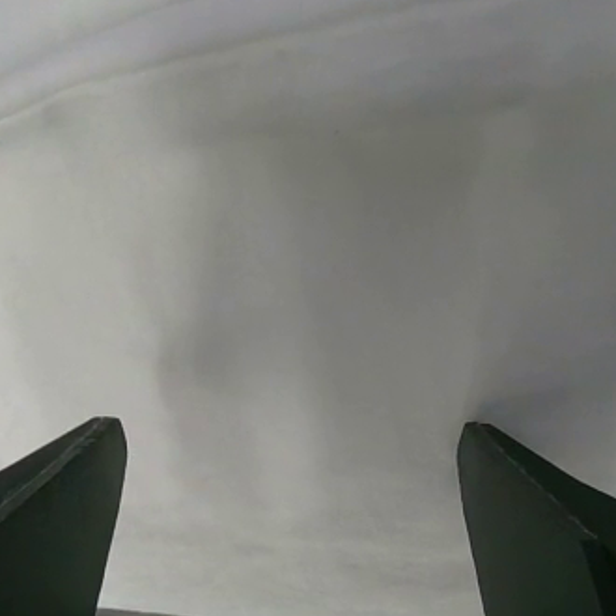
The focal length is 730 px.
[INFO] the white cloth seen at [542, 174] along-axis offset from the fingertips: 0.9 in
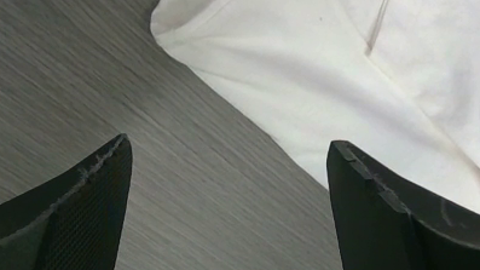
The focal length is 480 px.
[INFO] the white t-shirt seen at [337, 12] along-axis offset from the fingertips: 6.1 in
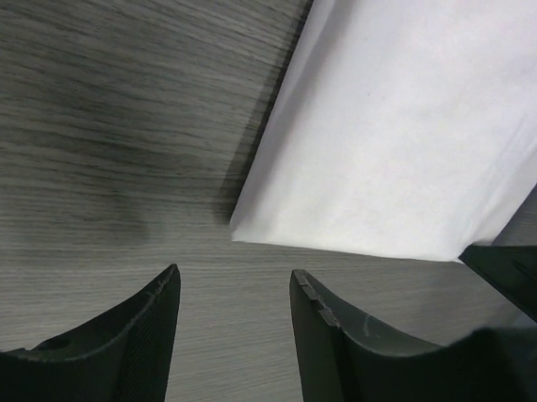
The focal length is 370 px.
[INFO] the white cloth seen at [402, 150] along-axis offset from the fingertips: 2.9 in
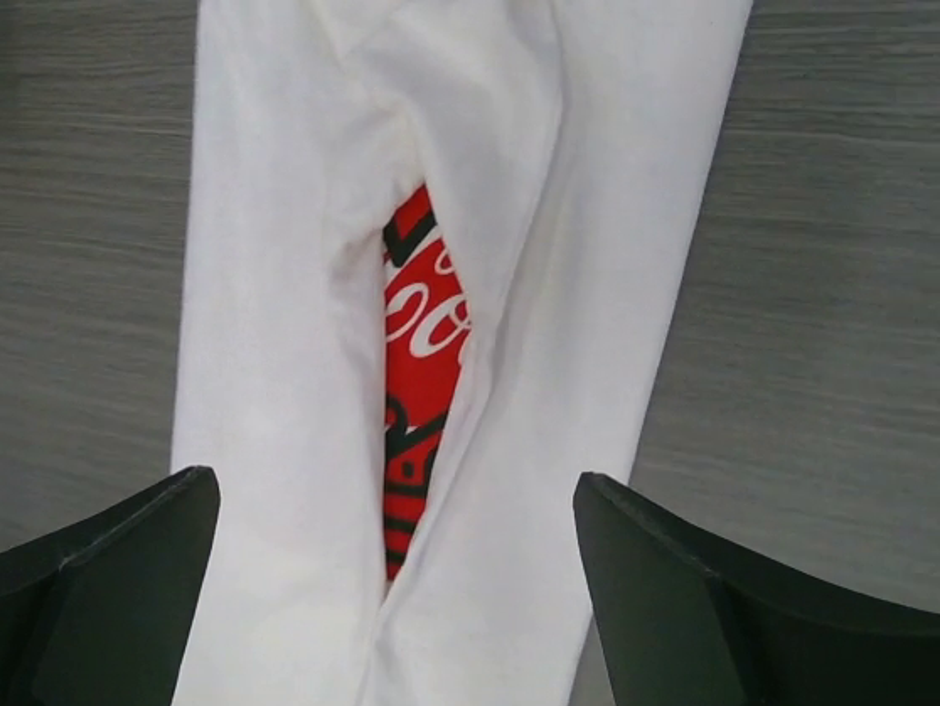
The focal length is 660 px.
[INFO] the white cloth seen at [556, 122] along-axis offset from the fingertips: 7.5 in
